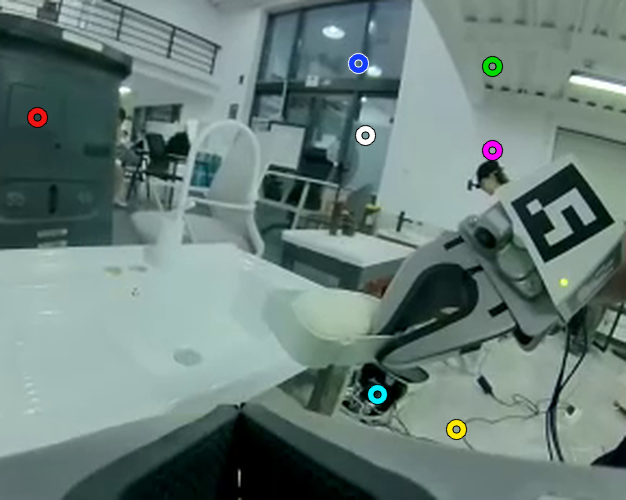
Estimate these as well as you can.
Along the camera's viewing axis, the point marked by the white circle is 575 cm out.
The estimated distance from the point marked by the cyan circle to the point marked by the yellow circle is 52 cm.
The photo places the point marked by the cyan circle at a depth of 154 cm.
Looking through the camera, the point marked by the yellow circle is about 162 cm away.
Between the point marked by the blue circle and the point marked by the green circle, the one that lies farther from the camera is the point marked by the blue circle.
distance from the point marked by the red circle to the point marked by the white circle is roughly 564 cm
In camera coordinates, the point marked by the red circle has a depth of 64 cm.
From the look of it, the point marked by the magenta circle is 452 cm from the camera.
